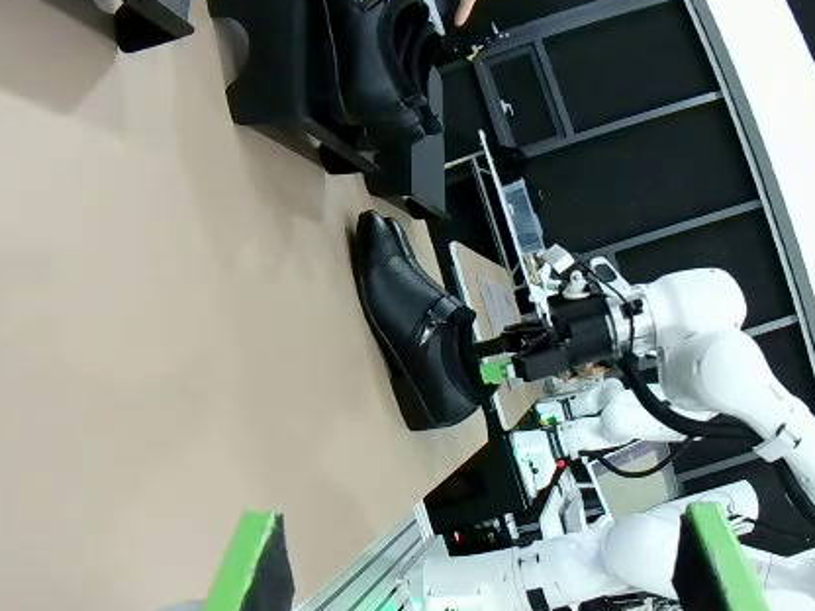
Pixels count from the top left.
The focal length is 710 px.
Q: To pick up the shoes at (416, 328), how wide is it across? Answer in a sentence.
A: It measures about 4.4 inches.
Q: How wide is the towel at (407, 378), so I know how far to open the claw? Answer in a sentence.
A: I can't tell, because I don't see any towel.
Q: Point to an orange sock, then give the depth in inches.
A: No orange sock in view, so I can't say.
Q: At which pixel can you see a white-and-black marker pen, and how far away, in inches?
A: No white-and-black marker pen in view, so I can't say.
